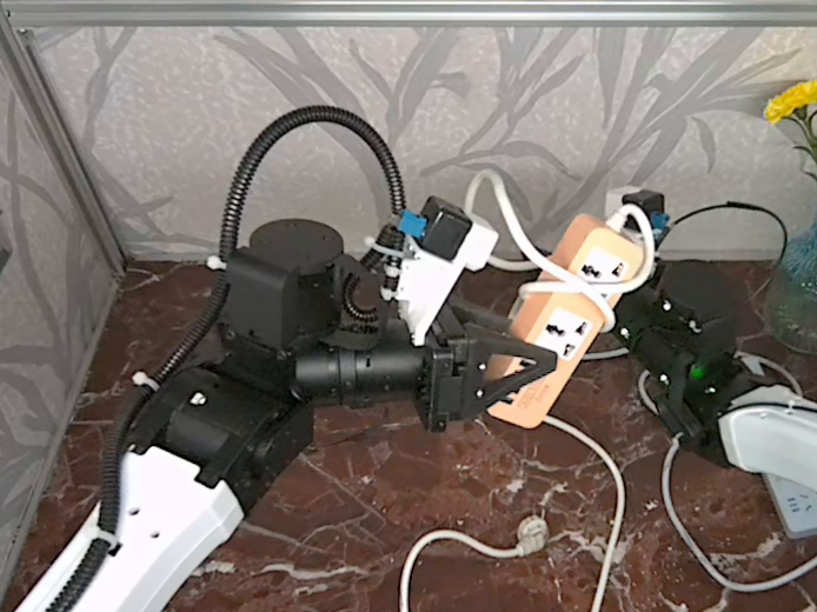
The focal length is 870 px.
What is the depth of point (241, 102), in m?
1.08
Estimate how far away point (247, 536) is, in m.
0.96
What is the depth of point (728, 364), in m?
0.76
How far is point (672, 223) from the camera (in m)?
0.76
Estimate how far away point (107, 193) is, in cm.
117.7
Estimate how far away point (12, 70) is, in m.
0.99
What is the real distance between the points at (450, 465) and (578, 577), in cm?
19.9
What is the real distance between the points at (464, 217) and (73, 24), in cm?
68.3
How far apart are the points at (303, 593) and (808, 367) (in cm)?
68.6
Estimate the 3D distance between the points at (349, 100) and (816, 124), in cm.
56.4
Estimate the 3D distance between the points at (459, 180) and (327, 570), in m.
0.53
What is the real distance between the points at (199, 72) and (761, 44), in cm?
67.3
